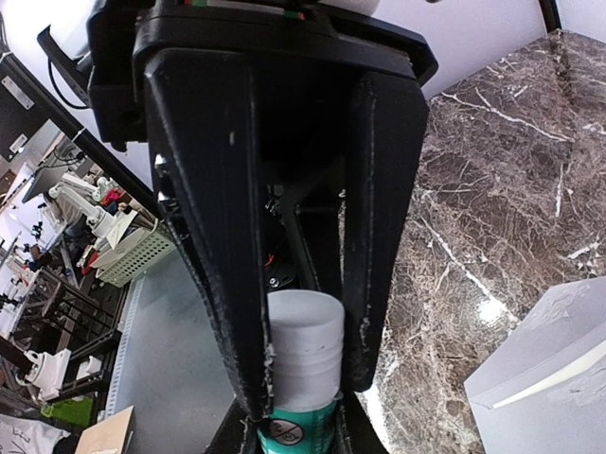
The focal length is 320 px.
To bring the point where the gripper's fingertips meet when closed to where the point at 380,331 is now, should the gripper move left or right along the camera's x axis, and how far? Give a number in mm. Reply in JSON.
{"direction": "right", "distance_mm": 20}

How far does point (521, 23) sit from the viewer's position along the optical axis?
49.0 centimetres

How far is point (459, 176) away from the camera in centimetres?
40.0

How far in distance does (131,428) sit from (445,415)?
0.501m

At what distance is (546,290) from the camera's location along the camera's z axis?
24.4cm

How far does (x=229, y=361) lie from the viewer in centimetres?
6.6

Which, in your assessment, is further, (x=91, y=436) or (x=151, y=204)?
(x=151, y=204)

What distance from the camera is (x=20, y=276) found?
2.214m

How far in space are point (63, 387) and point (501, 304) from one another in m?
0.966

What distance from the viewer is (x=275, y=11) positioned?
0.213 ft

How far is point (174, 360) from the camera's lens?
1.627 ft

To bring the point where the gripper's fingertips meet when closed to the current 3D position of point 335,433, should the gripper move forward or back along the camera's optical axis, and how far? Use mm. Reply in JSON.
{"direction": "back", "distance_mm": 22}

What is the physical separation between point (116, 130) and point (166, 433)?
480 millimetres

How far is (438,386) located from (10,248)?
11.426ft

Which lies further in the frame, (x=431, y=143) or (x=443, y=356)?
(x=431, y=143)

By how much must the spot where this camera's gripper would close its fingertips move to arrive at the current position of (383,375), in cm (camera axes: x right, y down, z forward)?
(9.0, 9.9, 20.5)

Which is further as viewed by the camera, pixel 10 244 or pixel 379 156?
pixel 10 244

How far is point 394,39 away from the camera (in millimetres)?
84

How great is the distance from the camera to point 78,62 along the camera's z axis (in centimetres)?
27.2

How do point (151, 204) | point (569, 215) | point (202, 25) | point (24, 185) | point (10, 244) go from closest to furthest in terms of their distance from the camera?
1. point (202, 25)
2. point (569, 215)
3. point (151, 204)
4. point (10, 244)
5. point (24, 185)

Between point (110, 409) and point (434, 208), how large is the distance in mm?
686

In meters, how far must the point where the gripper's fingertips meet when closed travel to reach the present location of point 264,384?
0.037

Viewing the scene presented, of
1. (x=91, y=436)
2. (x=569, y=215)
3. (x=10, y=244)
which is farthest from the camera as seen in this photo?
(x=10, y=244)

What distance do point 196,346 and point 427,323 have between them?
359 millimetres

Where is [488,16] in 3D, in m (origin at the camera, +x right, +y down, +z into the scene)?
(0.398, -0.434, 0.486)

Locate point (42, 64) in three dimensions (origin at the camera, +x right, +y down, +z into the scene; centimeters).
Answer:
(-51.4, -33.2, 46.4)

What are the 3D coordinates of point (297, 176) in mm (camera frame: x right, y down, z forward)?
(1, -17, 108)
